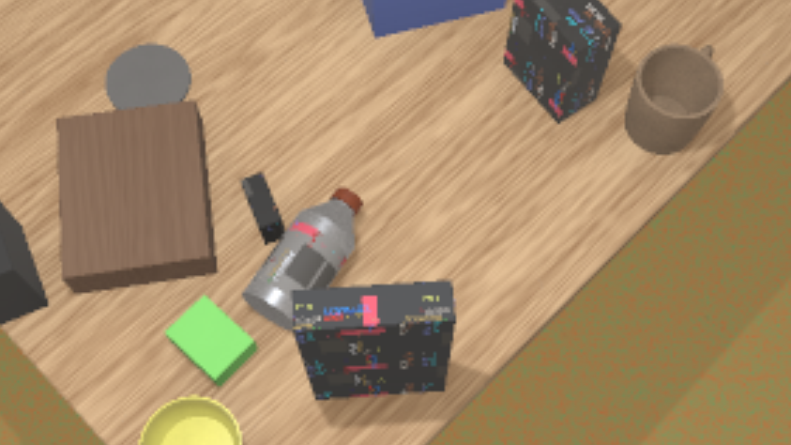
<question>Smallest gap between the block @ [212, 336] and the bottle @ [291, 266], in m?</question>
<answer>Approximately 0.022 metres.</answer>
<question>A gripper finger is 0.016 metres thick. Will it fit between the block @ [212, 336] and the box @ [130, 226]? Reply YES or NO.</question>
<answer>YES.</answer>
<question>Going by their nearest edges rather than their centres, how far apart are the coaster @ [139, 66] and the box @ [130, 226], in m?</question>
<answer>Approximately 0.013 metres.</answer>
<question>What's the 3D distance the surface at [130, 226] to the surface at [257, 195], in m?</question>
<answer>Approximately 0.121 metres.</answer>
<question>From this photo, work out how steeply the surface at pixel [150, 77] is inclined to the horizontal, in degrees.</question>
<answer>Approximately 0 degrees.</answer>
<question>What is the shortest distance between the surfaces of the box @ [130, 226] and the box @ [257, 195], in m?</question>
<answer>Approximately 0.035 metres.</answer>
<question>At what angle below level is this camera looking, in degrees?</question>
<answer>Approximately 66 degrees.</answer>
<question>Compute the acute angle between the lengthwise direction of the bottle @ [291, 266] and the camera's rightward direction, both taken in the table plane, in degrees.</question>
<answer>Approximately 59 degrees.</answer>
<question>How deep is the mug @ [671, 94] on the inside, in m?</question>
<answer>Approximately 0.080 metres.</answer>
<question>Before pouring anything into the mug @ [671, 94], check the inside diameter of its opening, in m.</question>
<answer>Approximately 0.077 metres.</answer>
